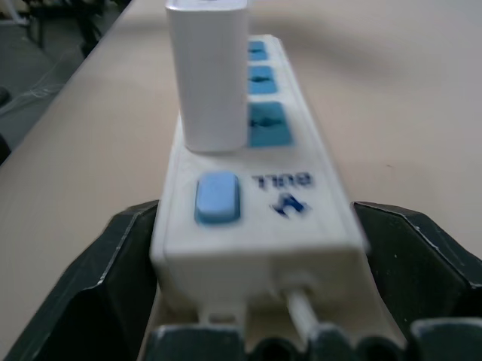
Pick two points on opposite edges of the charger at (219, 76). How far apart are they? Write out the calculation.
Physical size ≈ 2.2 cm
Opposite edges: (176, 76), (247, 76)
Apparent size = 247 − 176 = 71 px
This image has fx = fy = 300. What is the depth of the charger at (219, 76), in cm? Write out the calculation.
Distance from the camera = focal length × physical size / apparent size = 300 × 2.2 / 71 = 9.3 cm
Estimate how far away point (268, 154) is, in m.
0.105
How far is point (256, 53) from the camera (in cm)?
17.9
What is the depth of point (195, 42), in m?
0.084
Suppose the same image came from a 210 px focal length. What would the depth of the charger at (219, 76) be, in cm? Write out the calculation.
Distance from the camera = focal length × physical size / apparent size = 210 × 2.2 / 71 = 6.5 cm
